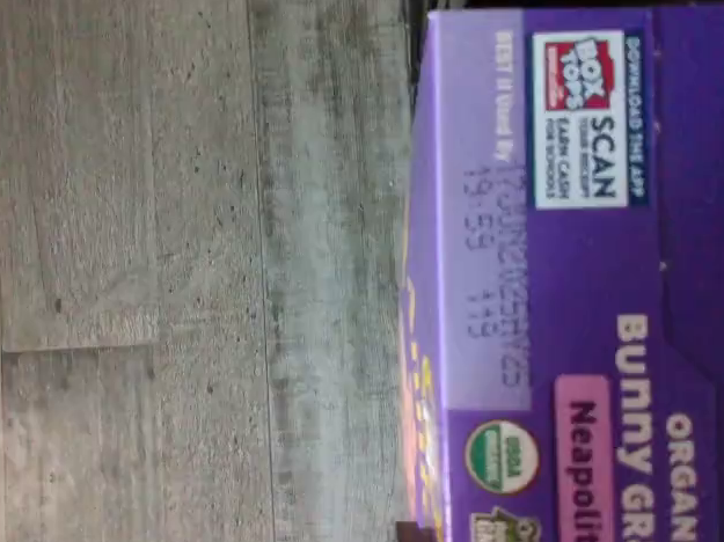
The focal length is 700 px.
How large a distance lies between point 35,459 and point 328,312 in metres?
0.173

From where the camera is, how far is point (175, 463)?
0.372 m

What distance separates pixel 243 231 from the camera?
381mm

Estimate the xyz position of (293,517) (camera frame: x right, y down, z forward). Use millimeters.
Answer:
(-36, 130, 370)

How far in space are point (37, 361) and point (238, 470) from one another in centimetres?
12.2

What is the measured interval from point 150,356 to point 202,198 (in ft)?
0.293

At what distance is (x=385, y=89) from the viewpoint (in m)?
0.386

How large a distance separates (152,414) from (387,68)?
226 millimetres

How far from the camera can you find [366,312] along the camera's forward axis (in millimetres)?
377

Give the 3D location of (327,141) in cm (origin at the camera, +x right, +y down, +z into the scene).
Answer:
(-1.9, -7.1, 38.4)

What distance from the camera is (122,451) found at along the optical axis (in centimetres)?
37.3

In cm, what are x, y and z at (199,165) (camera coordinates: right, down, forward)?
(-8.8, -5.8, 38.3)

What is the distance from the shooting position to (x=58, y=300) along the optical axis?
0.379 m

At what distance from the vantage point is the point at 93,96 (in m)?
0.386

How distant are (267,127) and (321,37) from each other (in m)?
0.058

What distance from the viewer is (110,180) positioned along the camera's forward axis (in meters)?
0.383

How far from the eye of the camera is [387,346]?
1.234ft

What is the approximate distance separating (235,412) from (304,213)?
11.3cm
